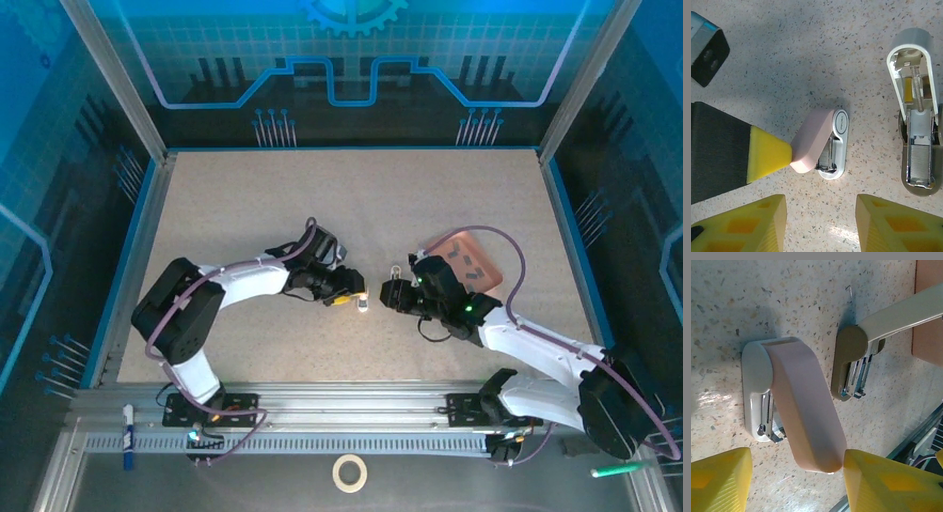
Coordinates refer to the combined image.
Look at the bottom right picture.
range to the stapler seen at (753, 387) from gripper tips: 0.040 meters.
